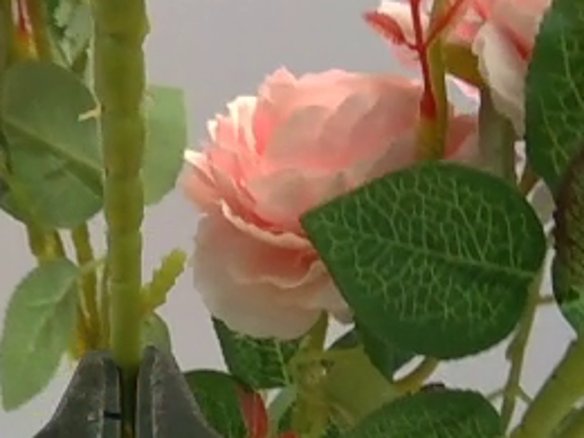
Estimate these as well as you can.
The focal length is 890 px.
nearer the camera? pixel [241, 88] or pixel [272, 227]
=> pixel [272, 227]
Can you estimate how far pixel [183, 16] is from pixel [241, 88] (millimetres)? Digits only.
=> 58
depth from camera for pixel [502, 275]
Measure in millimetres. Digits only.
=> 155
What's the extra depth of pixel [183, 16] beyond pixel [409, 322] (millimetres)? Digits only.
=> 396
